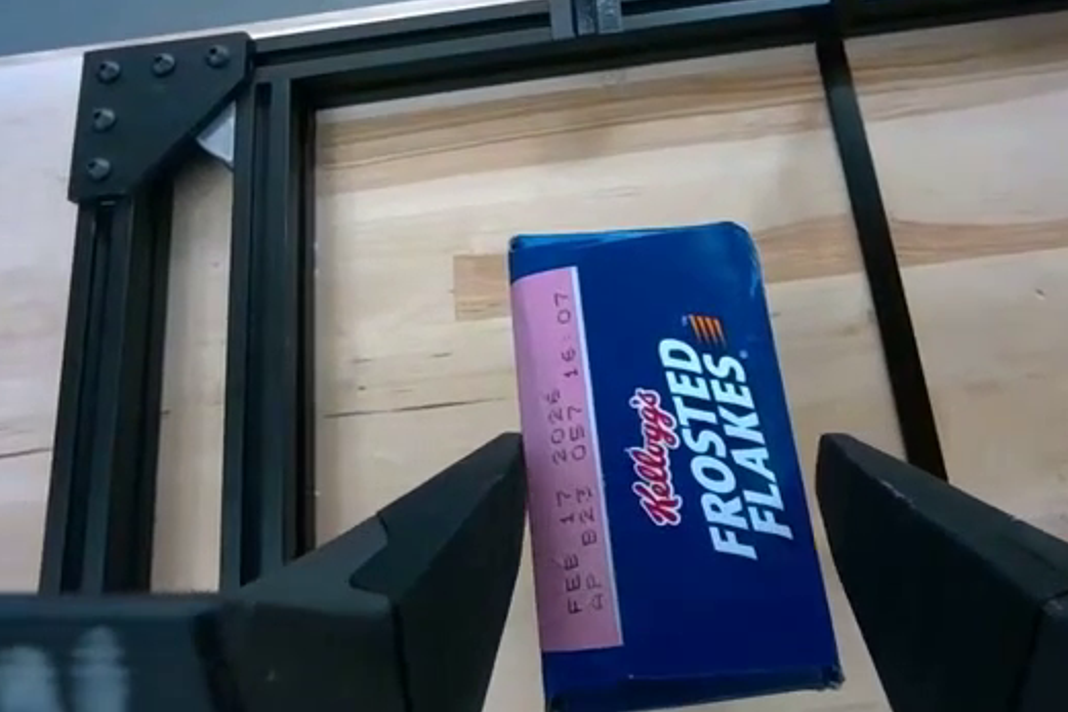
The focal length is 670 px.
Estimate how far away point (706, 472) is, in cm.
9.2
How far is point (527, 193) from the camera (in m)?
0.239
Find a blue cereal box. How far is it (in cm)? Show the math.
Position in the image: (679, 573)
Edge pixels: (530, 477), (795, 454)
Apparent span = sqrt((795 - 530)^2 + (477 - 454)^2) = 266 px
Real span: about 3.8 cm
Depth = focal length * real span / apparent span = 670 * 3.8 / 266 = 9.6 cm
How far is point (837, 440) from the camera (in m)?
0.103
